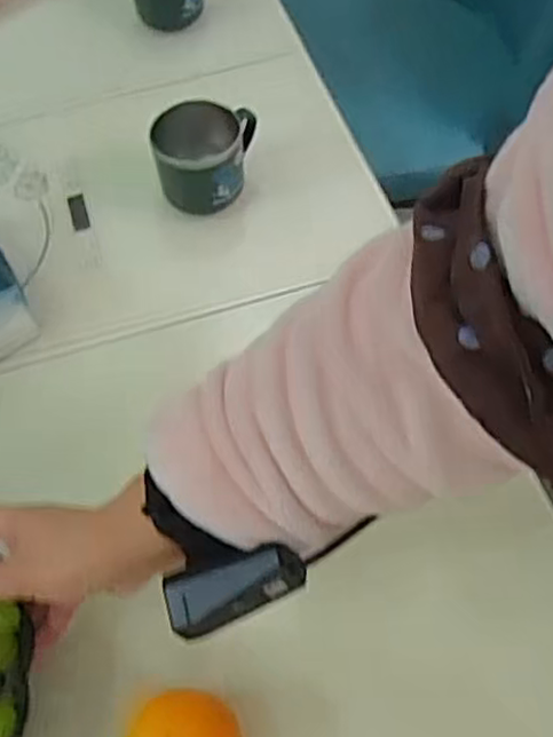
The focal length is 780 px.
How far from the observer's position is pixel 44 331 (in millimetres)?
655

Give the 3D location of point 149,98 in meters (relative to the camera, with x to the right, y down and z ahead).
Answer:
(-0.138, -0.292, 0.822)

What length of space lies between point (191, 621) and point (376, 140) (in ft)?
2.633

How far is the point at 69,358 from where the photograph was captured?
657mm

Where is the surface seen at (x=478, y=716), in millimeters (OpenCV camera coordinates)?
(135, 234, 550)

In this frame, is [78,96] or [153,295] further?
[78,96]

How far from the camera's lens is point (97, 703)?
0.528 meters

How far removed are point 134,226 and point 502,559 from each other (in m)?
0.435

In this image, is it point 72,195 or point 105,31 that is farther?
point 105,31

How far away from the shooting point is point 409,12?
4.213 feet

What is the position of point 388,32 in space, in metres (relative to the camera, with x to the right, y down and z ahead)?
(0.191, -0.580, 1.321)

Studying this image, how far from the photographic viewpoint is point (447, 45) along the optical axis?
1.323m

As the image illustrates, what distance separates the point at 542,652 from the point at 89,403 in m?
0.400

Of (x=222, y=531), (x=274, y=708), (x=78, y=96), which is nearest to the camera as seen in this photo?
(x=222, y=531)

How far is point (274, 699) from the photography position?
548 millimetres

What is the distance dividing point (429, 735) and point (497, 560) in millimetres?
126

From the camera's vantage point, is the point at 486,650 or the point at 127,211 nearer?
the point at 486,650

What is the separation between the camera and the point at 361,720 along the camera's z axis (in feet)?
1.799

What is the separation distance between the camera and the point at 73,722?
1.711 feet

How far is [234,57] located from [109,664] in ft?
2.028

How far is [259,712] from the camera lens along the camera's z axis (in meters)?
0.543

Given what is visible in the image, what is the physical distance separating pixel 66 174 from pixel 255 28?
0.315 meters

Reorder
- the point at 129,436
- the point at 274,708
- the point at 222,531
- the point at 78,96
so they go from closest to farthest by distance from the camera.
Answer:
the point at 222,531 < the point at 274,708 < the point at 129,436 < the point at 78,96
